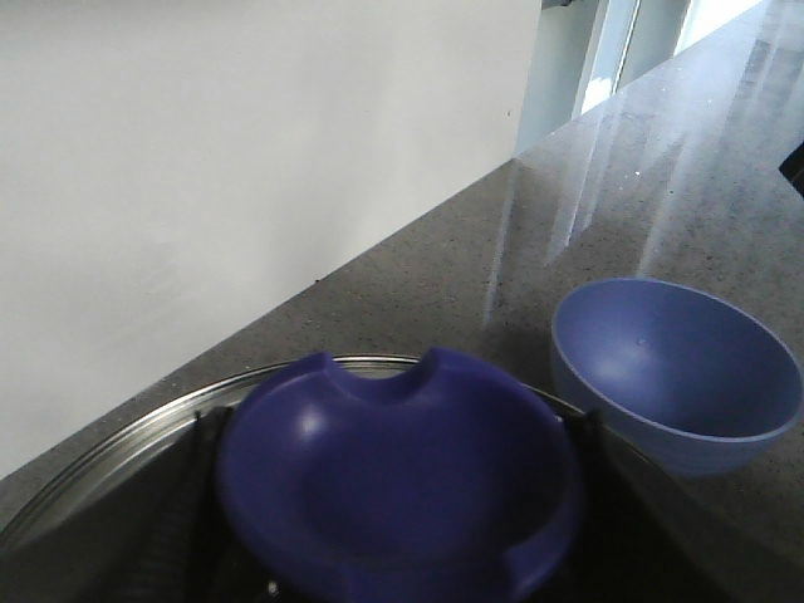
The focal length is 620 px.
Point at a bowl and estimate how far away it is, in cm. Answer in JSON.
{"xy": [680, 371], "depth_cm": 42.9}
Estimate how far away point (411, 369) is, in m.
0.111
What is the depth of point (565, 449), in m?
0.096
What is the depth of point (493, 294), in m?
0.529
